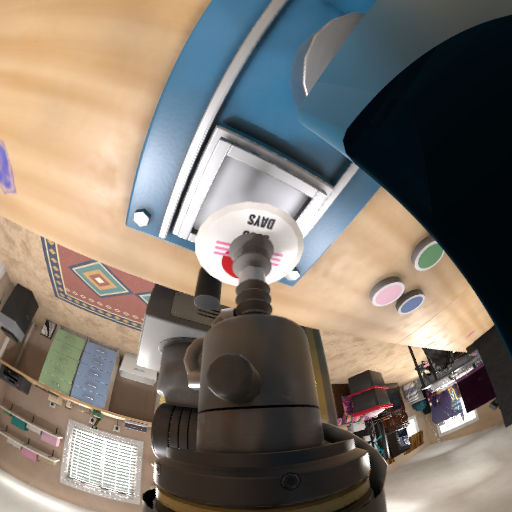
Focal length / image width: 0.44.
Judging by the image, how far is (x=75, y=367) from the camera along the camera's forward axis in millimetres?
1719

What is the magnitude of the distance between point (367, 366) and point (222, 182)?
3.702m

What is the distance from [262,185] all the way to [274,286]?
0.461 feet

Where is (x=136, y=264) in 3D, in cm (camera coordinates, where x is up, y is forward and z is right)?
(-0.9, 22.8, -13.3)

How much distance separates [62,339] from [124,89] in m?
2.943

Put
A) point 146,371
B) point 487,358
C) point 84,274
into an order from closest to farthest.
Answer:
point 487,358
point 84,274
point 146,371

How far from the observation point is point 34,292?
5.053 feet

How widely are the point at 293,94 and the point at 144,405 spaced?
3.335 metres

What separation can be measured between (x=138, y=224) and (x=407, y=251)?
11.32 inches

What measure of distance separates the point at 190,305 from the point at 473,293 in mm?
584

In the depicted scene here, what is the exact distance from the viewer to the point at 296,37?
0.091m

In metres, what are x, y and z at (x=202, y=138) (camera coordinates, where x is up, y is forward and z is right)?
(0.075, 0.129, -0.034)

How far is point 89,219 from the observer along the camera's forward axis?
185 millimetres

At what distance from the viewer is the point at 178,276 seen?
242 mm

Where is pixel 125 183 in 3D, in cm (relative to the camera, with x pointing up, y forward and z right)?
(6.2, 16.5, -11.2)

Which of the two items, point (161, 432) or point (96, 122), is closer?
point (96, 122)

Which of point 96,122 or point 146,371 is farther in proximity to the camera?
point 146,371

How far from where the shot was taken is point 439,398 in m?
3.961

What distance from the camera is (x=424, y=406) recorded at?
4.138m

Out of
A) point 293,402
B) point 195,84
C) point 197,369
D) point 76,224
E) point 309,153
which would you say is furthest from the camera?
point 76,224

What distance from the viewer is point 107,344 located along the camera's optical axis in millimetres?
2162

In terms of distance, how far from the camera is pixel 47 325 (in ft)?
6.025

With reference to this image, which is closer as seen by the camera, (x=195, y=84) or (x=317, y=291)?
(x=195, y=84)
